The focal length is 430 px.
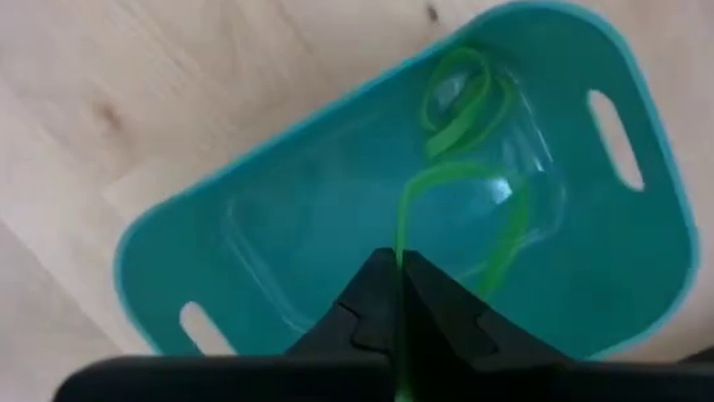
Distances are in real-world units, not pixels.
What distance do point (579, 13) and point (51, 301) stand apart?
23.7 cm

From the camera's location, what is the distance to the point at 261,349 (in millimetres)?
171

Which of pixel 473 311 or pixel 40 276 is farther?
pixel 40 276

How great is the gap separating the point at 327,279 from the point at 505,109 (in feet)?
0.33

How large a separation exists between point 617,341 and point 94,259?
0.20 meters

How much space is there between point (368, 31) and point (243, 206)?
8.4cm

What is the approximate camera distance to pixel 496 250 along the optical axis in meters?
0.17

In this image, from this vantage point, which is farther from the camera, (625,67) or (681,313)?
(681,313)

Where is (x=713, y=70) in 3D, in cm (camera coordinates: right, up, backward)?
(13.1, 4.8, -15.5)

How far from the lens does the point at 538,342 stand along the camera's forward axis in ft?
0.21

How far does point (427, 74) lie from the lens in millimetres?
151

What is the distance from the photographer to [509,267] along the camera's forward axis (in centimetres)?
17.3

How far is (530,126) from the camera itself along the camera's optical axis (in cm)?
15.9

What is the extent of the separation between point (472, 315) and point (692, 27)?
152mm

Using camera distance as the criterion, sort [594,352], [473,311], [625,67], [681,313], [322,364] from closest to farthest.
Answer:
[322,364], [473,311], [625,67], [594,352], [681,313]

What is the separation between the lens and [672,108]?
6.29 inches

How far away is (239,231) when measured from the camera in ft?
0.59

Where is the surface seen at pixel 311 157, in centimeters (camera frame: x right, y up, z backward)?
(-1.8, 1.7, -16.8)

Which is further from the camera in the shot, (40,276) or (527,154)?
(40,276)

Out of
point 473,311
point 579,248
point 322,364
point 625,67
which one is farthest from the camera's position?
point 579,248

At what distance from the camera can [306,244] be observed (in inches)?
7.18

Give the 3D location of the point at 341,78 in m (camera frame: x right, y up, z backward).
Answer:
(-0.006, 0.046, -0.162)

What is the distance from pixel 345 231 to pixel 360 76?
6.3cm
